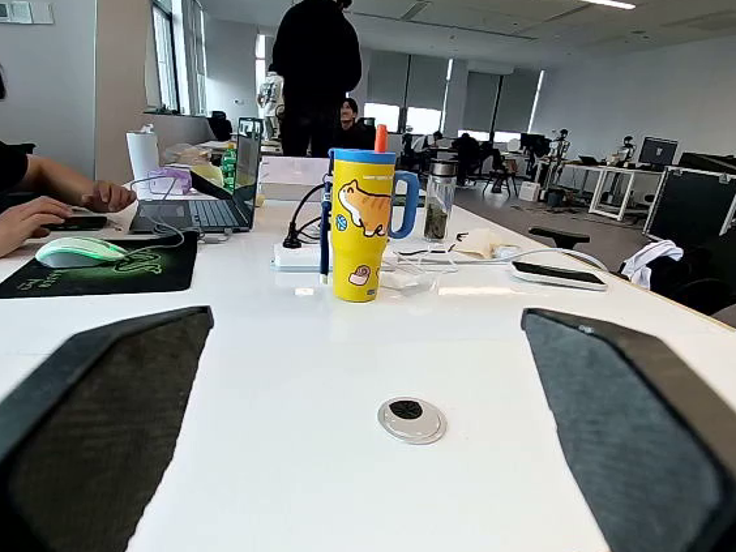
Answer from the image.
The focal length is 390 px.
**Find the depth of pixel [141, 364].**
69 mm

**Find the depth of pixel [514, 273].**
731 mm

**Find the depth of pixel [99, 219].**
840 mm

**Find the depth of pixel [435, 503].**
261 mm

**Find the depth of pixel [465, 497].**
268 mm

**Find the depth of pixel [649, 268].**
1388 mm

